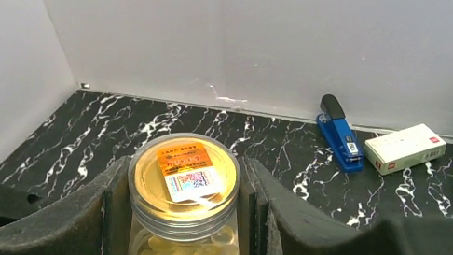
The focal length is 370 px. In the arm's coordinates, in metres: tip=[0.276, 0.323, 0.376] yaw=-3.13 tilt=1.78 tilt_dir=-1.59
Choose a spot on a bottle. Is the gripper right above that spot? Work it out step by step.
Bottle: pixel (183, 175)
Going straight down, the gripper lands at: (187, 164)
Offset right in the picture ≈ 0.000 m
Offset up in the picture ≈ -0.018 m
Picture right, in the arm's axes = (cos(yaw), sin(yaw)) = (cos(-3.13), sin(-3.13)) = (-1.000, -0.012)
Picture up, in the arm's axes = (-sin(yaw), cos(yaw)) = (0.012, -1.000)
Move = offset right × picture right + offset up × picture up = 0.000 × (-1.000, -0.012) + (-0.018) × (0.012, -1.000) = (0.000, 0.018) m
New position = tip + move = (0.276, 0.323) + (0.000, 0.018) = (0.276, 0.341) m
Length of the move = √(0.000² + 0.018²) = 0.018 m
Lined up (within 0.02 m)? 0.018 < 0.02, so yes
